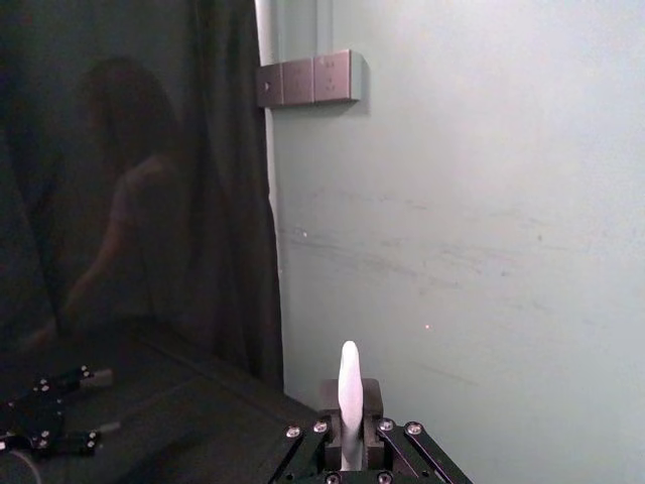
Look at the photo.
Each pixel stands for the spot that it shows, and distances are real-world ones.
What is the direct line distance between pixel x=389, y=287 and pixel x=149, y=321? -> 54.2 centimetres
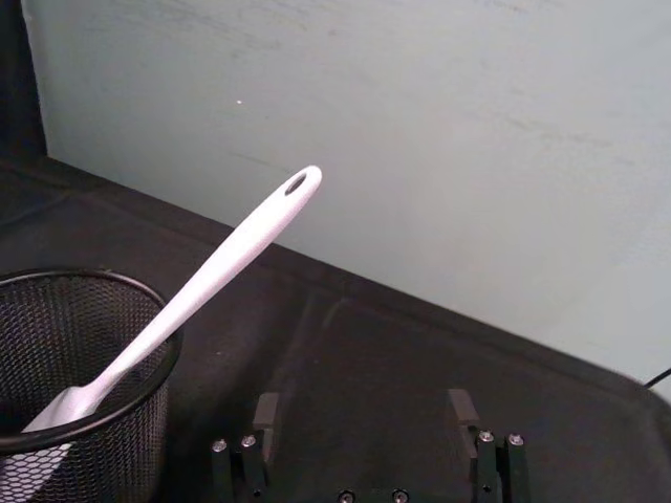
What is the direct line distance between pixel x=336, y=25 and pixel x=87, y=206? -> 41.2 centimetres
